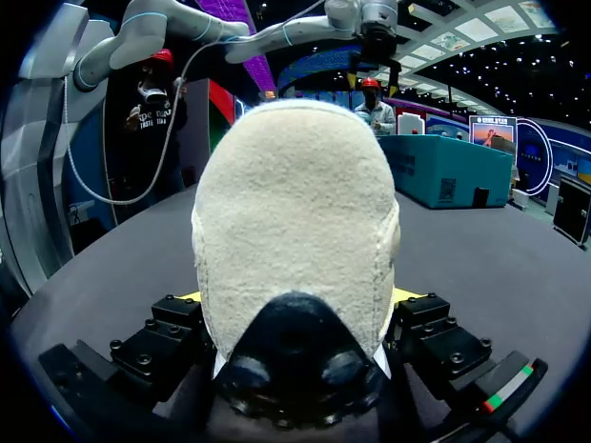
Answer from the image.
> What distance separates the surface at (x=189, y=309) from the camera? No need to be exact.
3 inches
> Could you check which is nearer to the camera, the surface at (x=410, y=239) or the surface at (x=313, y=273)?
the surface at (x=313, y=273)
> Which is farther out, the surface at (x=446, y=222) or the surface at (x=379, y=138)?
the surface at (x=379, y=138)
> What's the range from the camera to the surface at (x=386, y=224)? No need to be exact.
2 inches
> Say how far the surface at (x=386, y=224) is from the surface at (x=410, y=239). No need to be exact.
8 inches
